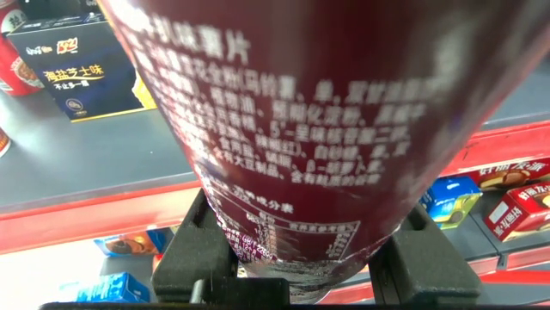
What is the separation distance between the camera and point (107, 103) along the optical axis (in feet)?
1.046

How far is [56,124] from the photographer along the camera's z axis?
1.005ft

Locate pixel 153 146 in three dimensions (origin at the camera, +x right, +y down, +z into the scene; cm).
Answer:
(-12.1, -1.2, 28.1)

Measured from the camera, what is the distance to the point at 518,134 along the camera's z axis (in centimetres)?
26.8

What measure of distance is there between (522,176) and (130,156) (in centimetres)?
80.4

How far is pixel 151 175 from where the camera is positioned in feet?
0.840

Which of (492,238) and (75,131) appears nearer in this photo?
(75,131)

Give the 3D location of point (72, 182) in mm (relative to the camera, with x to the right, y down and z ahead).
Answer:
(-183, 22, 253)

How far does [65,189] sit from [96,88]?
118 millimetres

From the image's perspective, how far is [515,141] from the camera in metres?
0.271

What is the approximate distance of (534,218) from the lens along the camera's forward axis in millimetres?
570

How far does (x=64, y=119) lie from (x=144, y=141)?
0.109 metres

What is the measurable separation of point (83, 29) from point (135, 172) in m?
0.146

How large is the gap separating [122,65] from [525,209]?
0.753 m

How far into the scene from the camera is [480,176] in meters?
0.637

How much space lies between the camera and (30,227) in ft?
0.818

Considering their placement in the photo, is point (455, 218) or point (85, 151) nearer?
point (85, 151)

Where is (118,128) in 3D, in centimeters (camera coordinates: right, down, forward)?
(-16.8, -3.2, 30.0)

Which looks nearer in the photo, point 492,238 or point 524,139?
point 524,139

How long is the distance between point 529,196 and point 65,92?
829 millimetres

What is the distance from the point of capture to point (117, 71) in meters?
0.298
